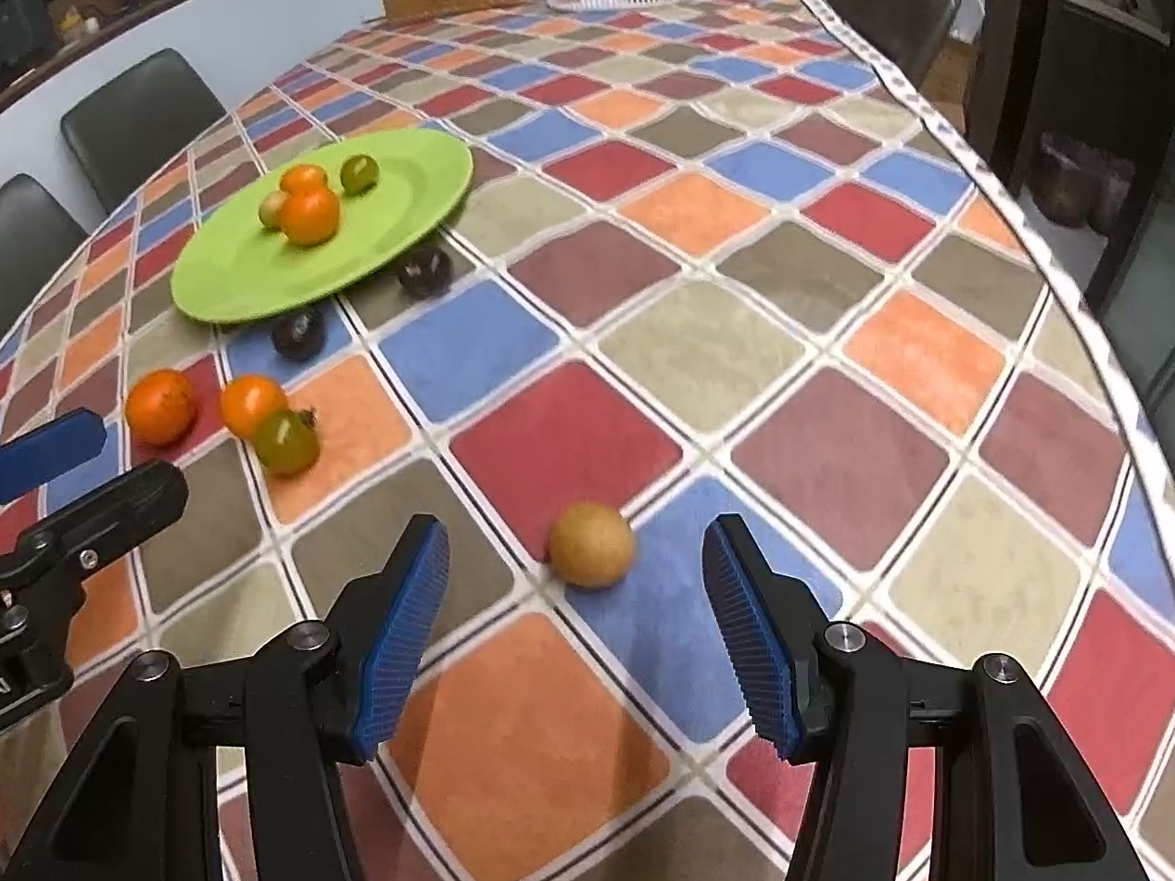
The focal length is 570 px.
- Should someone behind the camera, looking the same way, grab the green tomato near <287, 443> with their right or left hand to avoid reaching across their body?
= left
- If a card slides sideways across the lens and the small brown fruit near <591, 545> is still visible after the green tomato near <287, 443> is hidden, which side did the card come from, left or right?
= left
